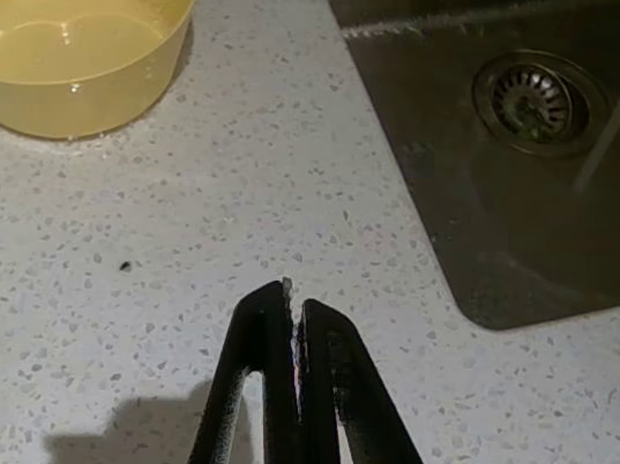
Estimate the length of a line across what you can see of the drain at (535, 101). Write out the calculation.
Actual size ≈ 10.6 cm
Edges: (479, 73), (597, 132)
Size in pixels = √((597 - 479)² + (132 - 73)²) = 132 px
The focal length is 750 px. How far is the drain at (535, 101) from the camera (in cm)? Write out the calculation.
Distance = focal length · actual size / size in pixels = 750 · 10.6 / 132 = 60.2 cm
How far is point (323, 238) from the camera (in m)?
0.309
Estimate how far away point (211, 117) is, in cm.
33.2
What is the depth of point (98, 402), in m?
0.276
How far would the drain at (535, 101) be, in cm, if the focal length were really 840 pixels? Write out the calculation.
Distance = focal length · actual size / size in pixels = 840 · 10.6 / 132 = 67.5 cm
